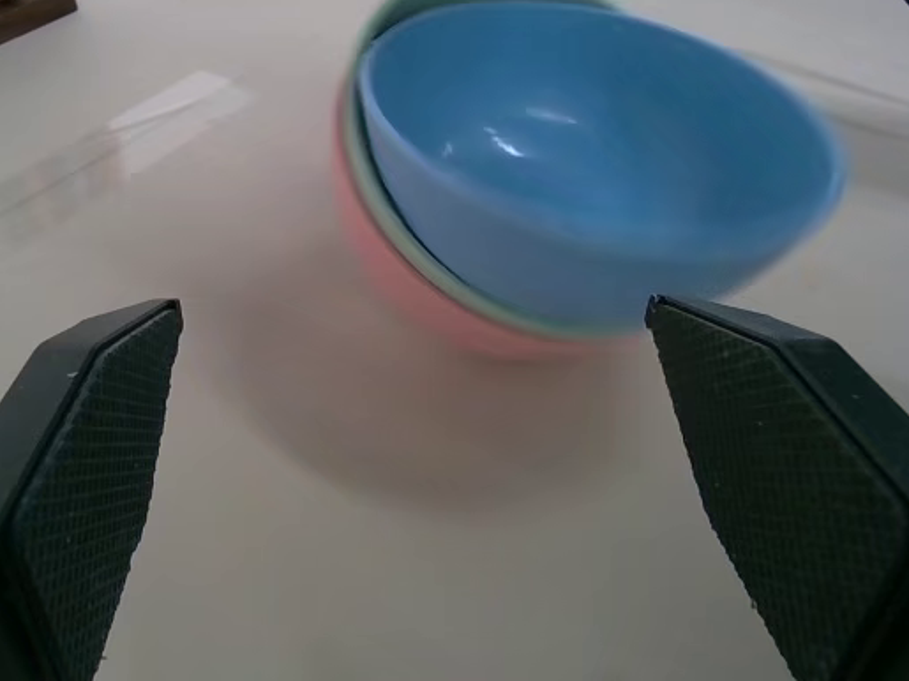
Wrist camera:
1. Looking at the blue bowl at pixel (586, 159), how wide is it? A rough figure will do. Tell me briefly.
About 5 inches across.
2. Work out how far the pink bowl at pixel (440, 314) is from the blue bowl at pixel (586, 159). A rough figure will do. Tell me briefly.
Looks like 4 inches.
3. What distance is the blue bowl at pixel (586, 159) from the camera at? A rough figure will do. Tell me briefly.
Roughly 10 inches from the viewpoint.
